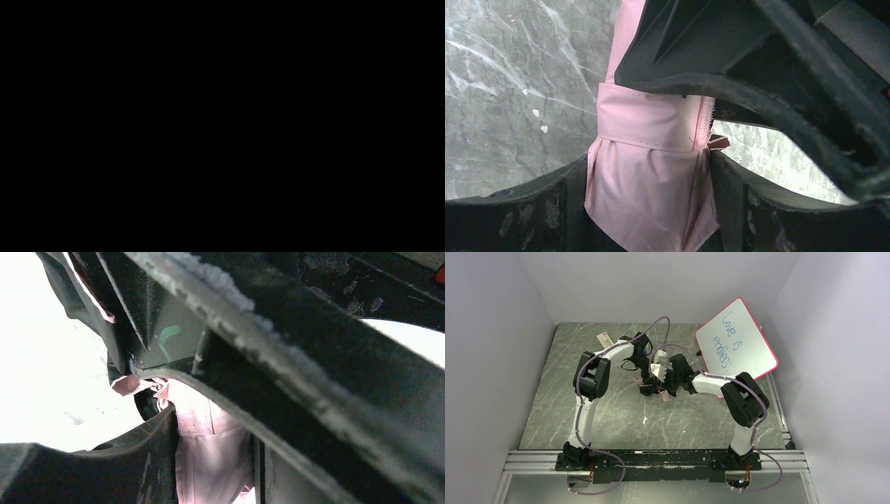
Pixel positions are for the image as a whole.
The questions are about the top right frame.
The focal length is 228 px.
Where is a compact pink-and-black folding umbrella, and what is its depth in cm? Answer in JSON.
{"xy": [649, 183], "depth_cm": 10.9}
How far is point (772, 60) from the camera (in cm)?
5.3
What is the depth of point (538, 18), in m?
0.133
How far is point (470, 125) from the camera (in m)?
0.123
